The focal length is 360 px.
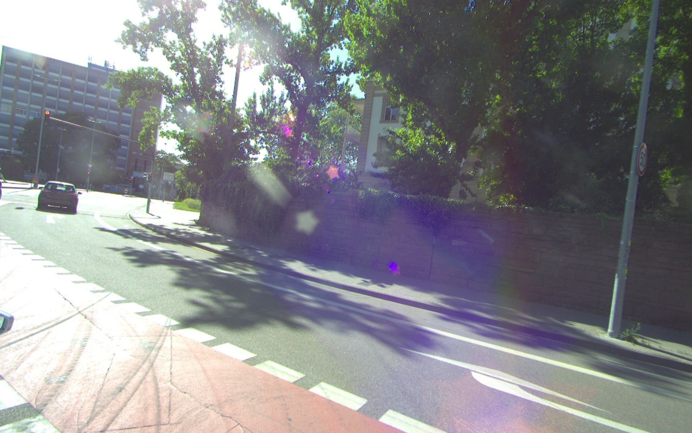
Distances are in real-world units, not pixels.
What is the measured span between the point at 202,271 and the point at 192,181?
22616 millimetres

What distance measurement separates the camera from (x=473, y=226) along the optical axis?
33.9ft

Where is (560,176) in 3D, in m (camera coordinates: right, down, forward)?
(6.11, -1.37, 10.19)

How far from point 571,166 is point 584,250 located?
3.36 metres

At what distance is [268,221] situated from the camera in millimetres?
14419

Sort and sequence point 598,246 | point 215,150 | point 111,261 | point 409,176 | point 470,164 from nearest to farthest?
point 111,261 < point 598,246 < point 409,176 < point 215,150 < point 470,164

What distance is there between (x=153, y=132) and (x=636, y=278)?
26.3 m

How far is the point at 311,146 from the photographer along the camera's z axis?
85.6 feet

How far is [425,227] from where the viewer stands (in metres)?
11.0

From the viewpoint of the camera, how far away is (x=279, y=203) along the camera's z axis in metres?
14.1

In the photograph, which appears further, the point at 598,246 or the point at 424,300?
the point at 598,246

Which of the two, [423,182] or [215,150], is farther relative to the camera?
[215,150]

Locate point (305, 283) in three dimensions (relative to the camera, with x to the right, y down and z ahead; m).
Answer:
(-1.06, 1.40, 9.10)

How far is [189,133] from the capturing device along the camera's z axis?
25490mm

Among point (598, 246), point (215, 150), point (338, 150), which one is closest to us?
point (598, 246)

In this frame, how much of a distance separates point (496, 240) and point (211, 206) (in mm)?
15649

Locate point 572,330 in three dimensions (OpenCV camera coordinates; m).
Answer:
(4.43, 1.97, 7.00)

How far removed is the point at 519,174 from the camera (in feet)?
40.5

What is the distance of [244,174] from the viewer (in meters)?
18.2

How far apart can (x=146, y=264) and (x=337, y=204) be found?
6.38m

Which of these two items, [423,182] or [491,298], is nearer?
[491,298]

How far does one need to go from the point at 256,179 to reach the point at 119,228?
21.3 feet

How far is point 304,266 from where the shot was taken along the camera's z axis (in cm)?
1108
